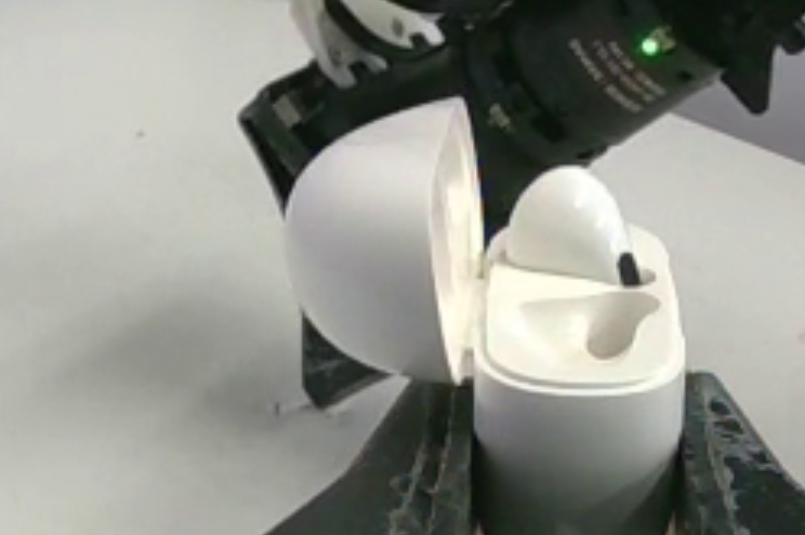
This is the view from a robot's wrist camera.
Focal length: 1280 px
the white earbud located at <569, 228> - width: 0.5in
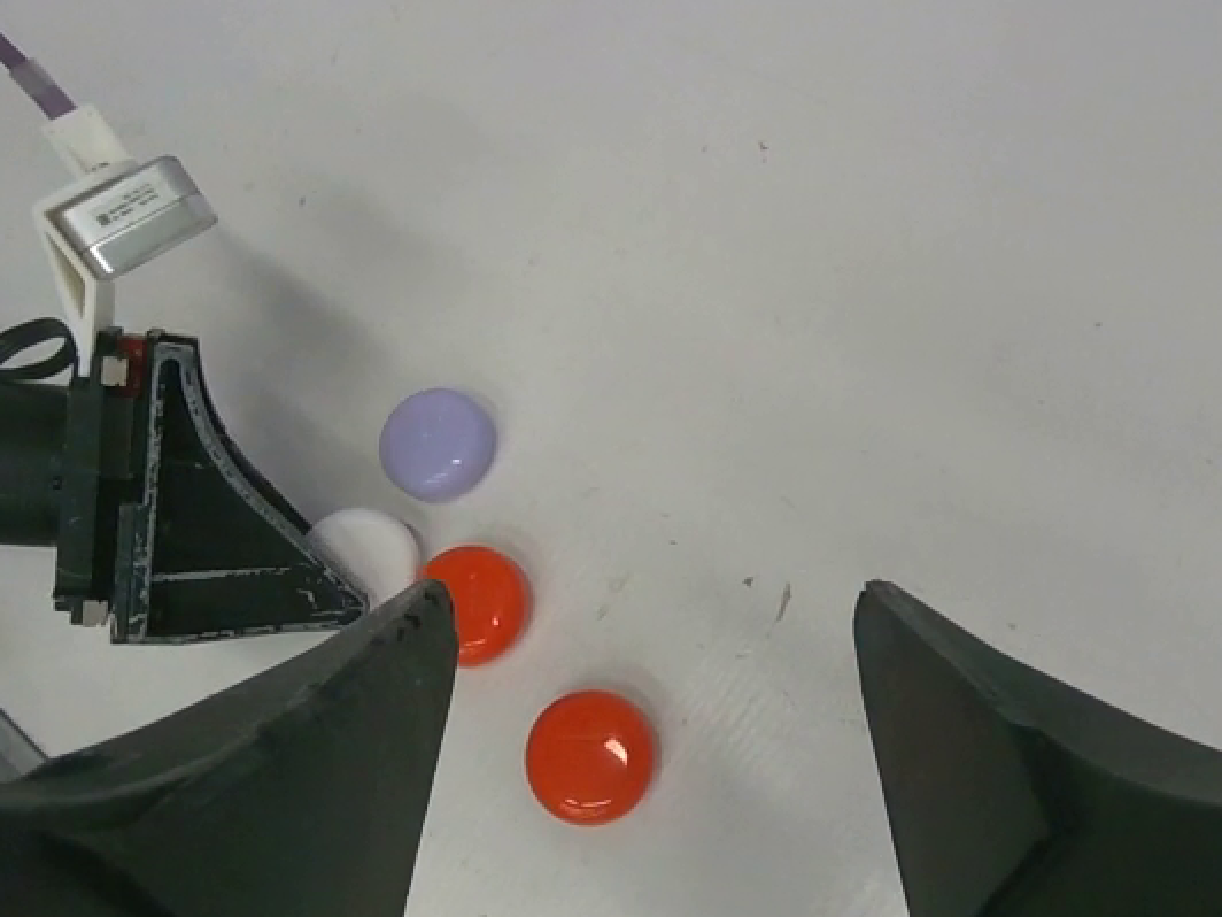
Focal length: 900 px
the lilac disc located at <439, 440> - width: 1.9in
